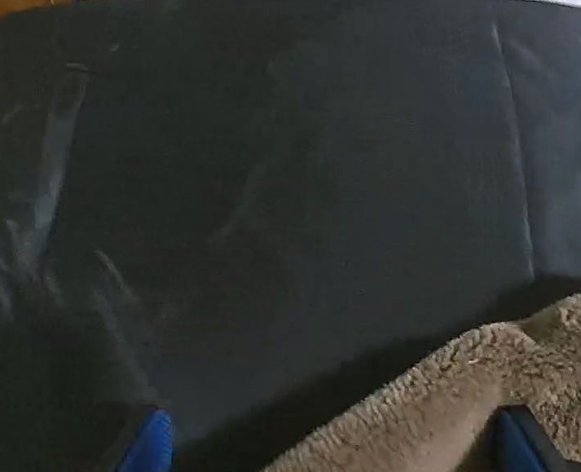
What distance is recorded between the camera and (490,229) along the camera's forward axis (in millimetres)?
196

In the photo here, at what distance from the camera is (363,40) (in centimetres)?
26.7

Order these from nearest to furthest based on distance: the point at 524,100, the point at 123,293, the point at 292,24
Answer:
1. the point at 123,293
2. the point at 524,100
3. the point at 292,24

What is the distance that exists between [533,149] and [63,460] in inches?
9.62

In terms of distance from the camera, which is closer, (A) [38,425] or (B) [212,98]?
(A) [38,425]

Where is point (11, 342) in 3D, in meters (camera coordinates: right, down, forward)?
(-0.118, 0.042, 0.183)

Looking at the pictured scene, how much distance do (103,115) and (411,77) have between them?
0.164 metres

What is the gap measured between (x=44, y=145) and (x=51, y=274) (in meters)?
0.082

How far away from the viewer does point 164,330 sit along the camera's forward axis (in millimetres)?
182

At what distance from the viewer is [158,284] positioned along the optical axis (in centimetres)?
19.3

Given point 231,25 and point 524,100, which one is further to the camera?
point 231,25

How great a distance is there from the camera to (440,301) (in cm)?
18.0

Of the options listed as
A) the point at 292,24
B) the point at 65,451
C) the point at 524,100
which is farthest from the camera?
the point at 292,24

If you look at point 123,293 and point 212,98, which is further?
point 212,98

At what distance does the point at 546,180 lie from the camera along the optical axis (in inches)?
8.17

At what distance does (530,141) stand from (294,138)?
0.115m

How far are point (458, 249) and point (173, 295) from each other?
0.376ft

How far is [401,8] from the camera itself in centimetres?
28.5

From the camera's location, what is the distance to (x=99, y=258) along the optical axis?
0.662 ft

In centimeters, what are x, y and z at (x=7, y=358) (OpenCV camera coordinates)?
(-11.9, 4.8, 17.9)

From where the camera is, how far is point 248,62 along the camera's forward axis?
0.263 meters

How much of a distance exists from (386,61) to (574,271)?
14.7cm

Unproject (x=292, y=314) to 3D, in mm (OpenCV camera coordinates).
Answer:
(0, 29, 182)
